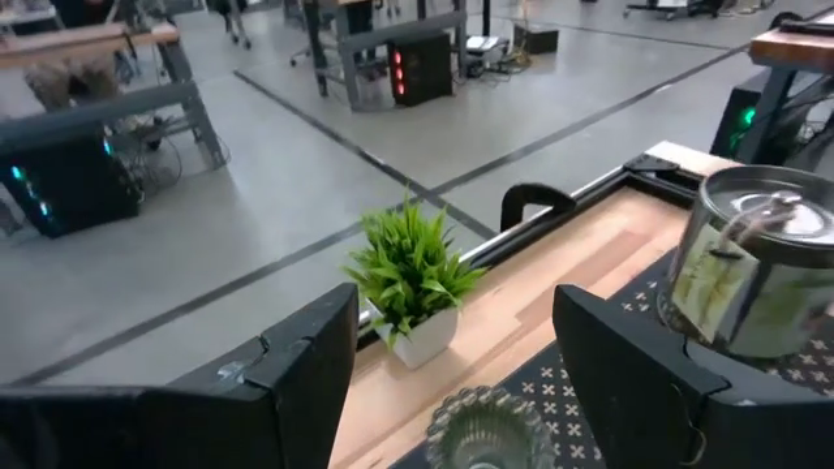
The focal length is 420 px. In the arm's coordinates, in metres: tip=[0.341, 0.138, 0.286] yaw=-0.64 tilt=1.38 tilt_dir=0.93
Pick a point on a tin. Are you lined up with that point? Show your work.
Tin: pixel (746, 297)
Going straight down, the gripper lands at: (454, 426)
Error right in the picture: about 0.151 m
Error up in the picture: about 0.079 m
Picture right, in the arm's axes = (cos(yaw), sin(yaw)) = (cos(-0.64), sin(-0.64)) = (0.802, -0.597)
Picture up, in the arm's axes = (-sin(yaw), cos(yaw)) = (0.597, 0.802)
Move = error right * picture right + error up * picture up = 0.151 * (0.802, -0.597) + 0.079 * (0.597, 0.802) = (0.168, -0.027) m
Goal = tip + move = (0.341, 0.138) + (0.168, -0.027) = (0.509, 0.111) m
Distance to move = sqrt(0.168^2 + (-0.027)^2) = 0.170 m
Lined up (within 0.02 m)? 0.170 >= 0.02, so no
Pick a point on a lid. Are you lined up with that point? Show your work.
Lid: pixel (743, 188)
Going straight down, the gripper lands at: (454, 426)
Error right in the picture: about 0.172 m
Error up in the picture: about 0.133 m
Picture right, in the arm's axes = (cos(yaw), sin(yaw)) = (cos(-0.64), sin(-0.64)) = (0.802, -0.597)
Picture up, in the arm's axes = (-sin(yaw), cos(yaw)) = (0.597, 0.802)
Move = error right * picture right + error up * picture up = 0.172 * (0.802, -0.597) + 0.133 * (0.597, 0.802) = (0.217, 0.004) m
Goal = tip + move = (0.341, 0.138) + (0.217, 0.004) = (0.558, 0.142) m
Distance to move = sqrt(0.217^2 + 0.004^2) = 0.217 m
Lined up (within 0.02 m)? 0.217 >= 0.02, so no
